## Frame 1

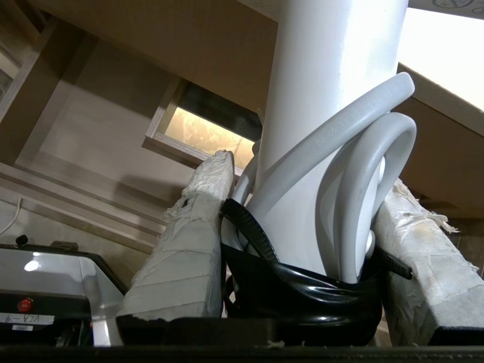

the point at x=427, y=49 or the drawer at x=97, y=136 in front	point at x=427, y=49
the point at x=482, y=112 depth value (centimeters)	32.9
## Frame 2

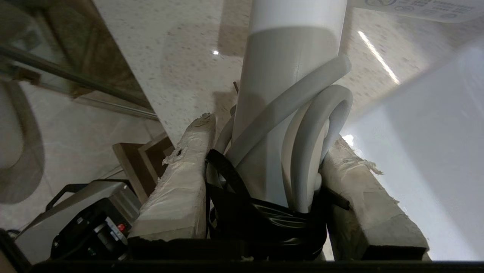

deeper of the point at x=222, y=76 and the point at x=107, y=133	point at x=107, y=133
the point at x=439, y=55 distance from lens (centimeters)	26.8
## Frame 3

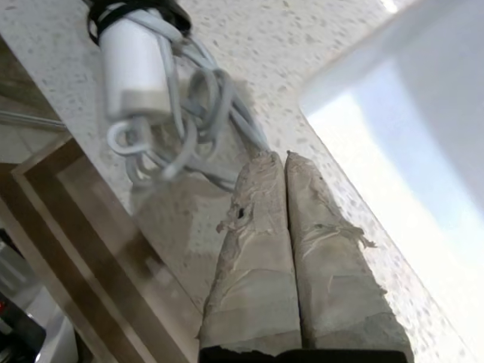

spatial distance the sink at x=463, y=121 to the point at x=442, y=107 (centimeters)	2.8
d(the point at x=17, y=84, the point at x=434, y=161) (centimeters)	102.6
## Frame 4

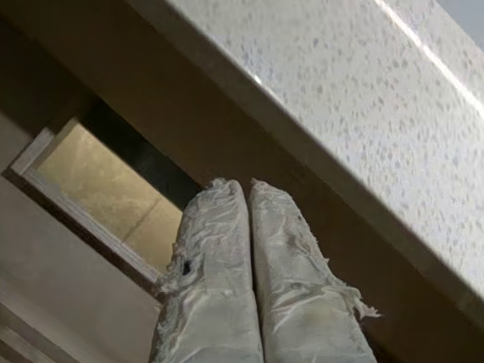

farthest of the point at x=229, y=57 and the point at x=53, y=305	point at x=53, y=305
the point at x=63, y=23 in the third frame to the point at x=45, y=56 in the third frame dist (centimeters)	2.5
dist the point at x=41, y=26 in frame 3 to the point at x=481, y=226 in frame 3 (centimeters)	43.7
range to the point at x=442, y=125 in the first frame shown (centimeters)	38.7
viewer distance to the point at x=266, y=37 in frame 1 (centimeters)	39.5
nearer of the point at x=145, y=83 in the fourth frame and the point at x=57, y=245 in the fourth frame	point at x=145, y=83 in the fourth frame
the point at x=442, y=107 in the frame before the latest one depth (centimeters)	39.6
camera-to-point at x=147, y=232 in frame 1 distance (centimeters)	65.2
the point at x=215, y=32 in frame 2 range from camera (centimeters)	28.6
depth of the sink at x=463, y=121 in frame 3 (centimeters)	39.9
